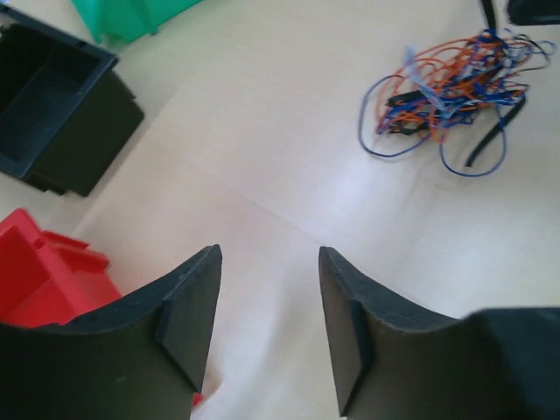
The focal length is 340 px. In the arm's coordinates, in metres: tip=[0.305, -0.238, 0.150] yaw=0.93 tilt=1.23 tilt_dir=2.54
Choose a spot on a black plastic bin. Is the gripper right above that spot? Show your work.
Black plastic bin: pixel (68, 113)
Where the gripper would land: (296, 290)
Error right in the picture ≈ -0.159 m
Error up in the picture ≈ 0.122 m
Picture right, in the arm's axes = (cos(yaw), sin(yaw)) = (cos(0.93), sin(0.93)) = (0.598, 0.802)
Picture up, in the arm's axes = (-sin(yaw), cos(yaw)) = (-0.802, 0.598)
Move = error right * picture right + error up * picture up = -0.159 * (0.598, 0.802) + 0.122 * (-0.802, 0.598) = (-0.193, -0.055) m
New position = tip + move = (0.305, -0.238) + (-0.193, -0.055) = (0.112, -0.293) m
Distance to move = sqrt((-0.193)^2 + (-0.055)^2) = 0.201 m
Lined up (within 0.02 m)? 0.201 >= 0.02, so no
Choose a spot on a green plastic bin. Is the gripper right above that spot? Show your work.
Green plastic bin: pixel (125, 19)
Where the gripper would land: (296, 290)
Error right in the picture ≈ -0.162 m
Error up in the picture ≈ 0.266 m
Picture right, in the arm's axes = (cos(yaw), sin(yaw)) = (cos(0.93), sin(0.93)) = (0.598, 0.802)
Picture up, in the arm's axes = (-sin(yaw), cos(yaw)) = (-0.802, 0.598)
Move = error right * picture right + error up * picture up = -0.162 * (0.598, 0.802) + 0.266 * (-0.802, 0.598) = (-0.310, 0.029) m
New position = tip + move = (0.305, -0.238) + (-0.310, 0.029) = (-0.005, -0.209) m
Distance to move = sqrt((-0.310)^2 + 0.029^2) = 0.311 m
Lined up (within 0.02 m)? 0.311 >= 0.02, so no
